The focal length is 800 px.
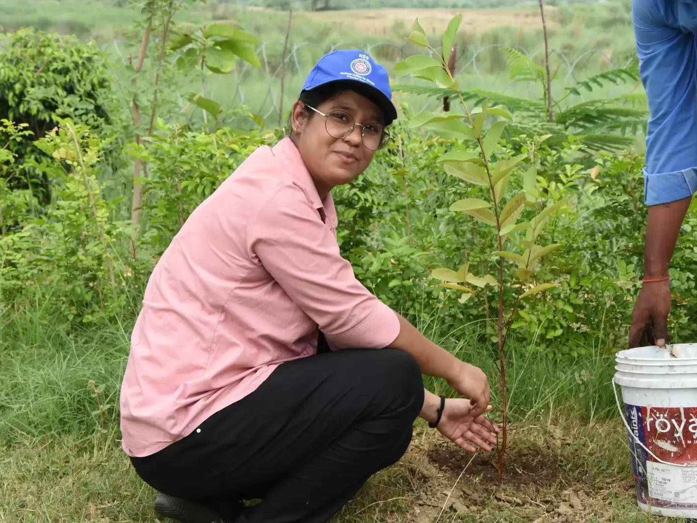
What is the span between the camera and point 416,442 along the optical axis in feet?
9.17

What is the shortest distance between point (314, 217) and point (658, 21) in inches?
48.6

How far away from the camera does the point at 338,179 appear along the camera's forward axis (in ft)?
6.98

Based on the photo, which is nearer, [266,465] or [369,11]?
[266,465]

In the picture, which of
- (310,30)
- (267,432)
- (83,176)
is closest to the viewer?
(267,432)

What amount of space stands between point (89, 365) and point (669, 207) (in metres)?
2.20

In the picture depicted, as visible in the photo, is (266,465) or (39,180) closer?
(266,465)

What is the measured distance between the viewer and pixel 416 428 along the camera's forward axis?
2915mm

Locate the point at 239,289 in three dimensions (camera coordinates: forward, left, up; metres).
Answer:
(2.02, 0.28, -0.07)

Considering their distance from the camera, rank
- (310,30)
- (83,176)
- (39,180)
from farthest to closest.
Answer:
(310,30), (39,180), (83,176)

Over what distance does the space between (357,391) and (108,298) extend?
1.79 meters

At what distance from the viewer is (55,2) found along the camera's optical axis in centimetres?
1020

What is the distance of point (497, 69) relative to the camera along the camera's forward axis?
9.99 meters

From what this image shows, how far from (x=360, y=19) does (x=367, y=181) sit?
7.89m

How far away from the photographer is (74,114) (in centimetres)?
454

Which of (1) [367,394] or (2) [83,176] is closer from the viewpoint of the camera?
(1) [367,394]

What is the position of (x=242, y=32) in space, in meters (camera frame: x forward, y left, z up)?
(4.76, 0.63, 1.36)

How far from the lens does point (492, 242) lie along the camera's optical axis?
3.08 m

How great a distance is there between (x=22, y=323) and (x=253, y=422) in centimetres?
186

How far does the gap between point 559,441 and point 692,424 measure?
0.61 metres

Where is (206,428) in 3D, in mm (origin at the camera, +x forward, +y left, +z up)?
(2014, 358, -420)

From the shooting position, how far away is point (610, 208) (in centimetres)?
310

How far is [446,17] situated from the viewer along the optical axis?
10.9 m
